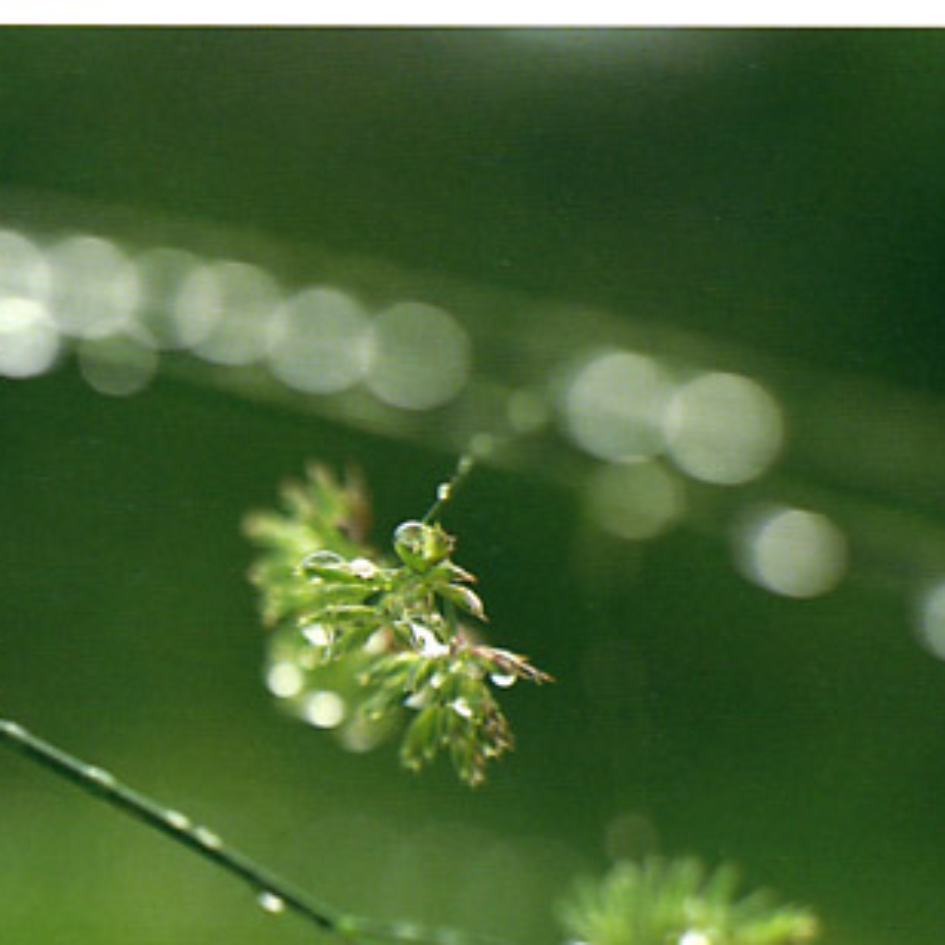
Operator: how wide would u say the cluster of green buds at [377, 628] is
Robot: ~15 millimetres
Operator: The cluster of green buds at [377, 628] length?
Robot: ~23 millimetres
